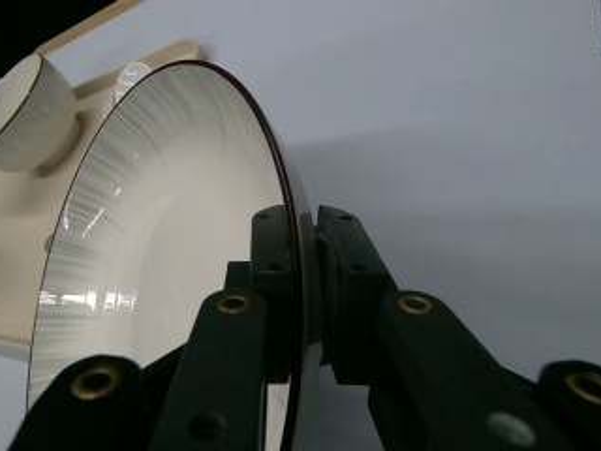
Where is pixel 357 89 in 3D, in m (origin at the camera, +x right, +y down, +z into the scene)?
(0.031, -0.076, 0.230)

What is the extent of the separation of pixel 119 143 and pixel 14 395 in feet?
0.639

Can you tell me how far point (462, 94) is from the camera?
0.644 ft

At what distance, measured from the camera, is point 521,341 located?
142 millimetres

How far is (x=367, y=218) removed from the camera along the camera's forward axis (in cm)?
18.9

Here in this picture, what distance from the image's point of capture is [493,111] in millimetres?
185

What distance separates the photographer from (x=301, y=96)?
0.251 m

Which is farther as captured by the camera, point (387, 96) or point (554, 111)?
point (387, 96)

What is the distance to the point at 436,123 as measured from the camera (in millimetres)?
196

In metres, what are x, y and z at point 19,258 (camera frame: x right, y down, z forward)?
(-0.245, 0.029, 0.335)

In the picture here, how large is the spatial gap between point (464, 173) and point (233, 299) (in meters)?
0.138

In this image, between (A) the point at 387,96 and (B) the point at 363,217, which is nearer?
(B) the point at 363,217

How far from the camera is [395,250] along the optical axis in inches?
6.91

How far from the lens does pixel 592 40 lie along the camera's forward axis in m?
0.179

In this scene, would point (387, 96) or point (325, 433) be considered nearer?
point (325, 433)

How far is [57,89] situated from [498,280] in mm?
369

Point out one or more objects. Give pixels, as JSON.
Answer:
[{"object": "plate", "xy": [158, 245]}]

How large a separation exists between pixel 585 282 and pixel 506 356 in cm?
3.5
